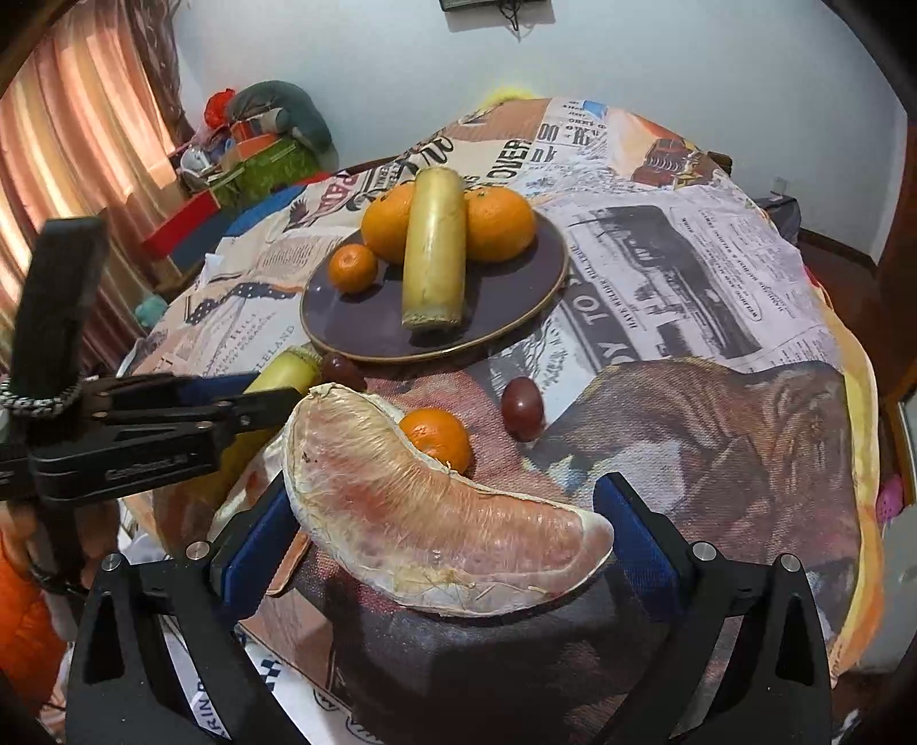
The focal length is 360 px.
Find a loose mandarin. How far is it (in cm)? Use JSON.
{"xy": [437, 437], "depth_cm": 14.0}
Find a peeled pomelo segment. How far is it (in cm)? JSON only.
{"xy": [436, 528], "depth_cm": 9.0}
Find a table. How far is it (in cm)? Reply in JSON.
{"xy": [717, 298], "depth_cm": 19.3}
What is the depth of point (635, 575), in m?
0.073
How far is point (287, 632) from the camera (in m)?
0.114
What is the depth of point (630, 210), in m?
0.259
